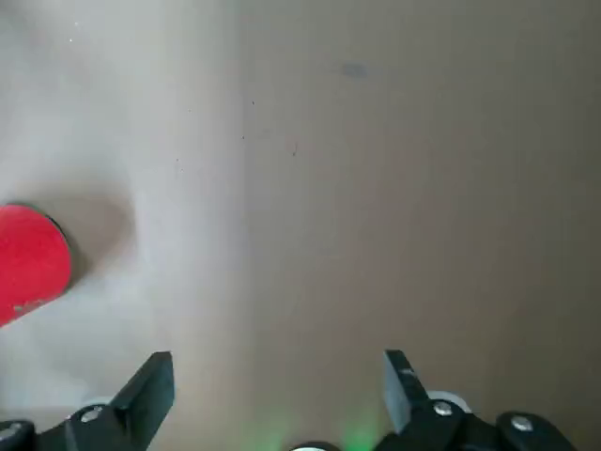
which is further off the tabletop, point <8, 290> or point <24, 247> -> point <8, 290>
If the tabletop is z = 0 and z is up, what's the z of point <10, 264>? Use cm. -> 12.7 cm
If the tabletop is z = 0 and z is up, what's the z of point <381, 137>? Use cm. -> 0.0 cm
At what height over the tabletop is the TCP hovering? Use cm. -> 45.8 cm
